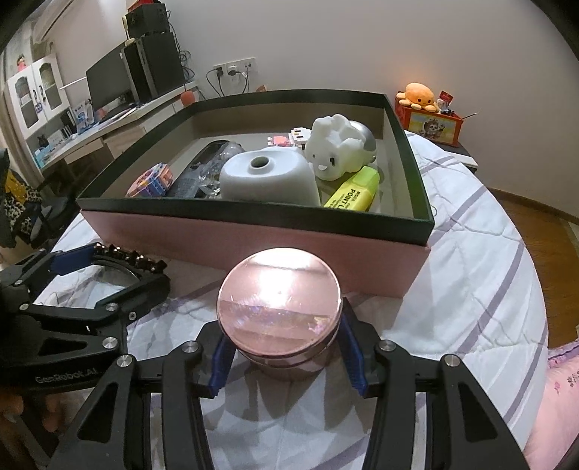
Input: Distance of the point at <302, 102> from camera < 0.1m?
Output: No.
Input: Next, the distance between the point at <309, 419> and the point at <302, 102>. In m, please. Digits only.
Output: 0.313
Input: From where this photo was taken, how far away is the point at <248, 223>? In m, please. Digits only.
Output: 0.107
Input: How far is the point at <290, 227> from where the picture was taken? In m, please. Digits only.
Output: 0.103
Input: Please report the distance between the lens and the point at <309, 419>. In m, please. Digits only.
Output: 0.082
Input: distance the point at <290, 227> and the point at <248, 223>
In m, please. Digits only.
Output: 0.020
Input: Please estimate how far the point at <224, 121> lies from the point at <452, 204>. In m, please. Digits only.
Output: 0.305
